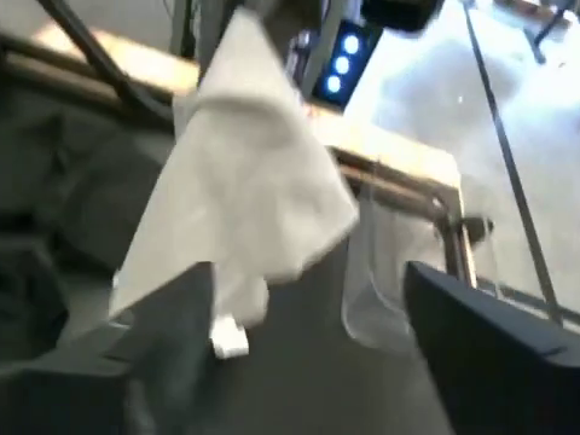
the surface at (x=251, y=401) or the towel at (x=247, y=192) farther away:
The surface at (x=251, y=401)
